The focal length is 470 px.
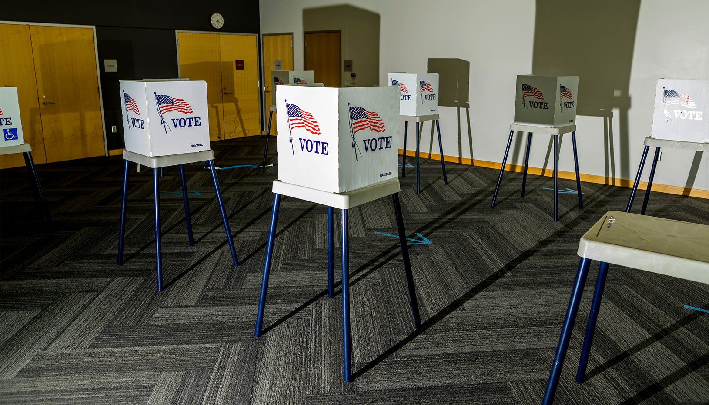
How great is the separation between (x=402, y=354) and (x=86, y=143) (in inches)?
241

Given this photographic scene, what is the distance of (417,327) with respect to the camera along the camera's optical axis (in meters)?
2.25

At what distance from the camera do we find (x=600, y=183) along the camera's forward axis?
524 cm

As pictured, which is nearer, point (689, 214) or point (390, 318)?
point (390, 318)

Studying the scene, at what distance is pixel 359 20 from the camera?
23.1ft

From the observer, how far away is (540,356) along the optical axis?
204 centimetres

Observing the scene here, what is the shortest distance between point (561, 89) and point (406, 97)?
145 cm

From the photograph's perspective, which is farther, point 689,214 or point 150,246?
point 689,214

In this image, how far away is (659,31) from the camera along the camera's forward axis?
4.61 m

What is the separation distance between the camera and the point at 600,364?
6.52 ft

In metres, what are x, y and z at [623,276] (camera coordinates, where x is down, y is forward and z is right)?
(0.45, 2.87, 1.63)

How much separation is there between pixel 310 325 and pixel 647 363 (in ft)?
4.87

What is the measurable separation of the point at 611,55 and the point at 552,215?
2.10 m

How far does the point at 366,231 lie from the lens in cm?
366

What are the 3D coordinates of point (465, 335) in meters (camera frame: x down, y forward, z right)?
(0.62, 2.21, 0.52)

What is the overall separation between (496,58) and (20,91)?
5.88 meters

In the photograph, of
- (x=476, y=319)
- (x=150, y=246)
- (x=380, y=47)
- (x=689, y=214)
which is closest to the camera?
(x=476, y=319)

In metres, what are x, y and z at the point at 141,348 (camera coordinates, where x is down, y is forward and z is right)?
(0.65, 2.09, -0.95)

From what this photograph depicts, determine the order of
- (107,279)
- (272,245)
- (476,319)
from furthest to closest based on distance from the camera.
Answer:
(107,279) → (476,319) → (272,245)

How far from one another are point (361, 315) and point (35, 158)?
221 inches

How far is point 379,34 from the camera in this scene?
6875mm

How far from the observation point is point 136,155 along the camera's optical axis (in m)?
2.60

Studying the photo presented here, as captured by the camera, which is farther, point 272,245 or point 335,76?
point 335,76
